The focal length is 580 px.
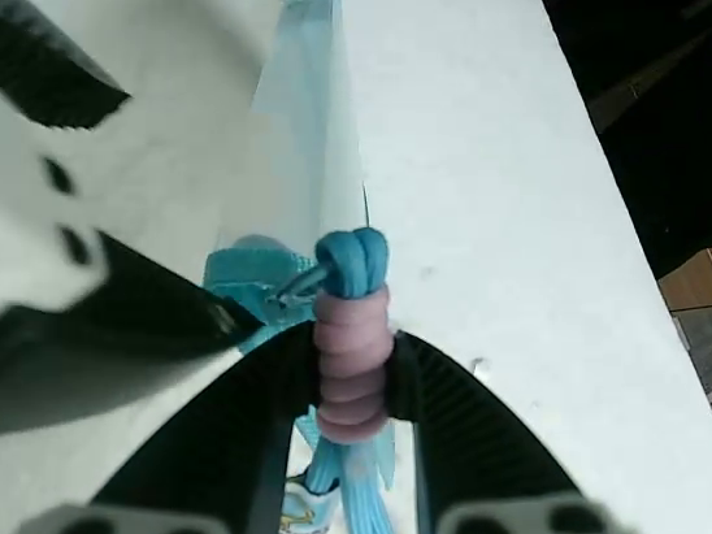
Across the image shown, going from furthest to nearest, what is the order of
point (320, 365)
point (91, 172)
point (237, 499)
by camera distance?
point (91, 172) > point (320, 365) > point (237, 499)

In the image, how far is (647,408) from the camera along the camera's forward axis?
16.03 inches

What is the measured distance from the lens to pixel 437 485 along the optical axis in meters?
0.088

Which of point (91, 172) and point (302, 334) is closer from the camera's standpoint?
point (302, 334)

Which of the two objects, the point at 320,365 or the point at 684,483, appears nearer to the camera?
the point at 320,365

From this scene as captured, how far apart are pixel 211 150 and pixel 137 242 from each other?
0.215 feet

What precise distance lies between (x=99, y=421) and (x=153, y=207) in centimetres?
11.1

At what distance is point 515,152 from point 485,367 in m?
0.152

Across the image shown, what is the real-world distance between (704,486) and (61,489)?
1.354 feet

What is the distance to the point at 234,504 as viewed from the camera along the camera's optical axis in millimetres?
84

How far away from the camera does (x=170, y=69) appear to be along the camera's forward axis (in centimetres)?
33.2

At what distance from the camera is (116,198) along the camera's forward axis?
311 mm

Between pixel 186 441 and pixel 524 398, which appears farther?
pixel 524 398

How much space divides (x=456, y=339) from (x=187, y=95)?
21.4 centimetres

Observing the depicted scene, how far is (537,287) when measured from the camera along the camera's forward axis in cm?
39.3

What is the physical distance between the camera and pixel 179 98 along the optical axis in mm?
331

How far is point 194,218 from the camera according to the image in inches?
12.73

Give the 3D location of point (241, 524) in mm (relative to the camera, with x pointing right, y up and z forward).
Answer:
(-15, -34, 80)

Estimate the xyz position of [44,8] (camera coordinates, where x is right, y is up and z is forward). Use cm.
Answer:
(-16.3, 13.5, 31.4)

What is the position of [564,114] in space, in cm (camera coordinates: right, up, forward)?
(15.5, 11.3, 42.7)

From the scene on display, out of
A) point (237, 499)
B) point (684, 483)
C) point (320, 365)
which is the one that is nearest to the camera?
point (237, 499)

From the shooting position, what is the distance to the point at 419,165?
14.87 inches

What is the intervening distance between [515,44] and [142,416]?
1.139 ft
